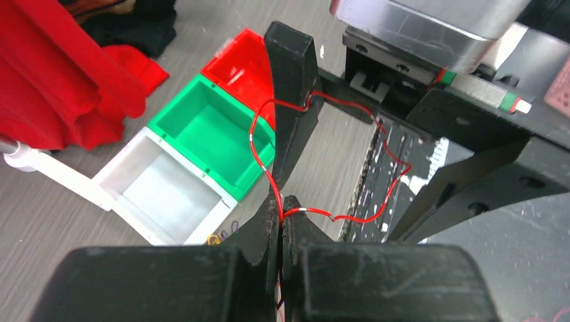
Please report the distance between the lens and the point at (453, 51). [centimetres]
About 7.5 centimetres.

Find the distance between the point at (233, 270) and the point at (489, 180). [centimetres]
Roughly 12.5 centimetres in a straight line.

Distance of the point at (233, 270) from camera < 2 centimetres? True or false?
false

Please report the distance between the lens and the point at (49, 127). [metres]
Roughly 0.405 metres from the viewpoint.

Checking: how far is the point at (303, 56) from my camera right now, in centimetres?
It's roughly 12.5 centimetres from the lens.

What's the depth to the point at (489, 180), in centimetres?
Estimated at 12.1 centimetres.

